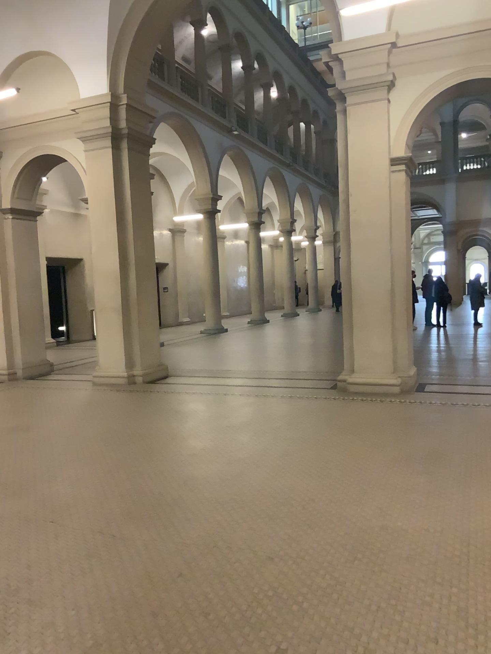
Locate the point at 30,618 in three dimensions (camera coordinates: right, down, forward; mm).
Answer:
(-1023, 1430, 2600)

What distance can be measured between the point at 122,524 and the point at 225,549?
0.80 meters

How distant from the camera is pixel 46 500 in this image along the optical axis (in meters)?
4.04

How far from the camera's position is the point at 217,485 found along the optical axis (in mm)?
4199

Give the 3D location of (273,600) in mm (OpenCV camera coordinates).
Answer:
(144, 1380, 2668)

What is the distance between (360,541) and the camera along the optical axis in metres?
3.23

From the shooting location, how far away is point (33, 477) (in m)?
4.52

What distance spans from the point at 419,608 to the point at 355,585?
1.09 ft

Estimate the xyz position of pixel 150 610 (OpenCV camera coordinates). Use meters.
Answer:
(-0.45, 1.41, 2.62)

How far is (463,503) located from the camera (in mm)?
3689

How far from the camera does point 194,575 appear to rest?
293cm

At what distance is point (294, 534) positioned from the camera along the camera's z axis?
3.35 meters

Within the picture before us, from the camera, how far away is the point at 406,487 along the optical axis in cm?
400

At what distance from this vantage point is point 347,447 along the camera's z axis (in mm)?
4984
